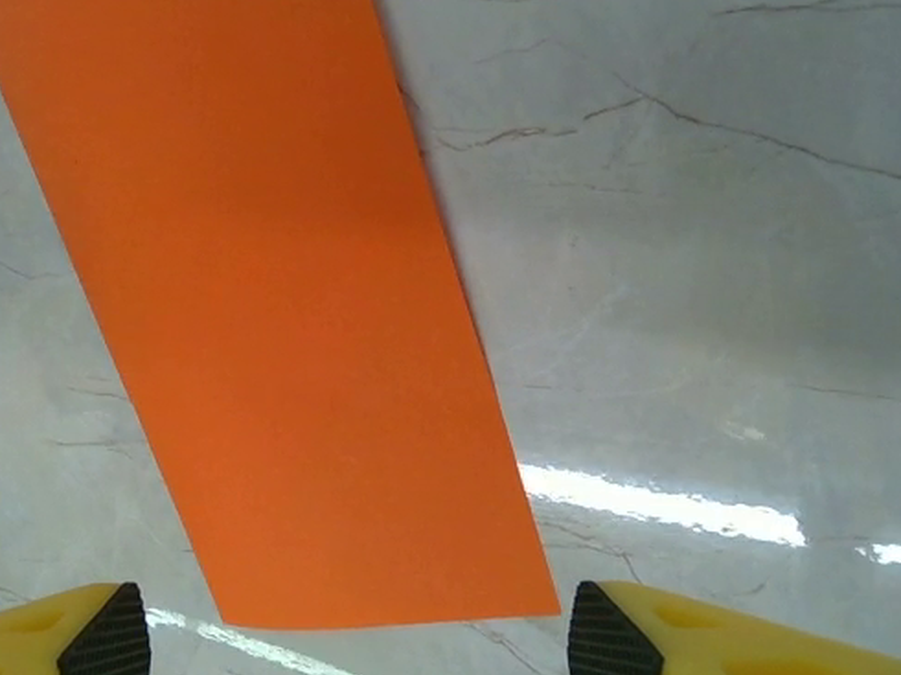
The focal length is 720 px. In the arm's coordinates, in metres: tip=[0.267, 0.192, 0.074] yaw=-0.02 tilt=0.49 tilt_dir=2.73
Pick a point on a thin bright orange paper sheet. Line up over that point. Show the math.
Thin bright orange paper sheet: pixel (190, 57)
Spot straight below the gripper: (495, 435)
Gap right in the image ≈ -0.069 m
Gap up in the image ≈ 0.077 m
Image right, in the arm's axes = (cos(yaw), sin(yaw)) = (cos(-0.02), sin(-0.02)) = (1.000, -0.020)
Image up, in the arm's axes = (-sin(yaw), cos(yaw)) = (0.020, 1.000)
Move = gap right * image right + gap up * image up = -0.069 * (1.000, -0.020) + 0.077 * (0.020, 1.000) = (-0.067, 0.078) m
New position = tip + move = (0.267, 0.192) + (-0.067, 0.078) = (0.200, 0.270) m
Distance to move = sqrt((-0.067)^2 + 0.078^2) = 0.103 m
Already lined up (within 0.02 m)? 0.103 >= 0.02, so no
